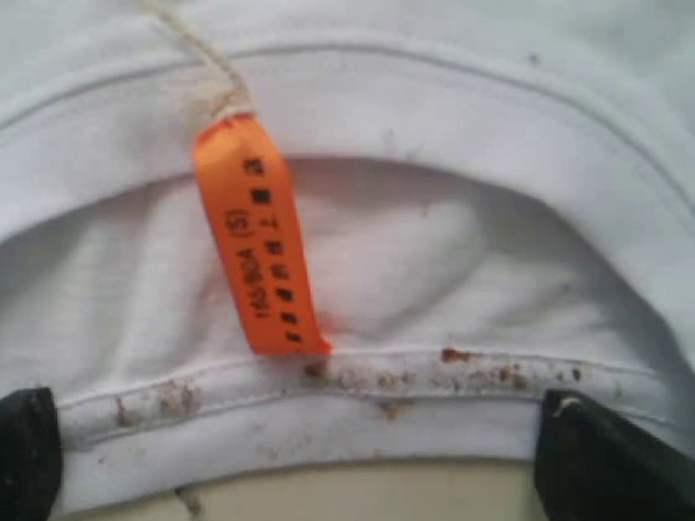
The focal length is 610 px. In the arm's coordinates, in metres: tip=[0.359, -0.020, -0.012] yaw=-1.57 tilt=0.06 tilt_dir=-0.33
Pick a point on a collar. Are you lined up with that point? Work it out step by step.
Collar: at (422, 118)
Going straight down, the gripper lands at: (302, 418)
Error right in the image ≈ 0.021 m
Error up in the image ≈ 0.060 m
Image right, in the arm's axes = (cos(yaw), sin(yaw)) = (cos(-1.57), sin(-1.57)) = (0.001, -1.000)
Image up, in the arm's axes = (-sin(yaw), cos(yaw)) = (1.000, 0.001)
Move = error right × image right + error up × image up = 0.021 × (0.001, -1.000) + 0.060 × (1.000, 0.001) = (0.060, -0.021) m
New position = tip + move = (0.359, -0.020) + (0.060, -0.021) = (0.419, -0.041) m
Length of the move = √(0.060² + (-0.021)²) = 0.064 m
Lined up (within 0.02 m)? 0.064 ≥ 0.02, so no
